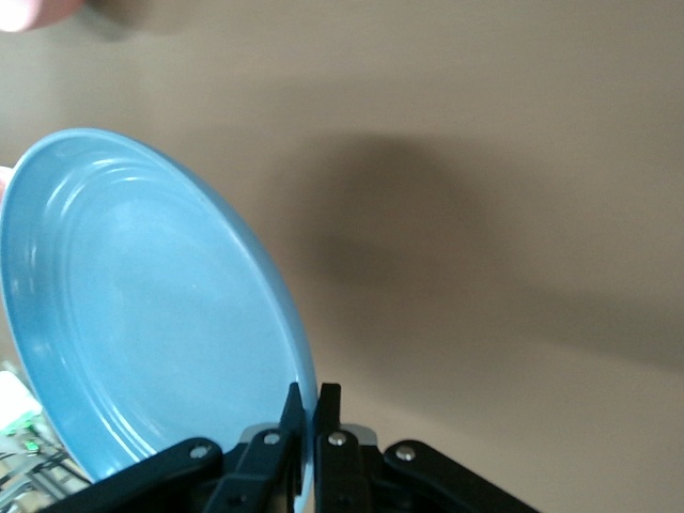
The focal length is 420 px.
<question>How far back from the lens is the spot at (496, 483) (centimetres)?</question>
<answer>roughly 30.0cm</answer>
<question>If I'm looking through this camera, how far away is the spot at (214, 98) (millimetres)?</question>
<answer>roughly 288mm</answer>
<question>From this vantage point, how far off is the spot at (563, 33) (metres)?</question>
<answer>roughly 0.173m</answer>
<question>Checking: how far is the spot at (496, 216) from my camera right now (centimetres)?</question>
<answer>roughly 22.0cm</answer>
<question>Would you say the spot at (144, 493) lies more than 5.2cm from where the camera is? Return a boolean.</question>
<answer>true</answer>
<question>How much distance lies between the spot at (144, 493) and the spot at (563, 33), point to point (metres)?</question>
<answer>roughly 0.218m</answer>
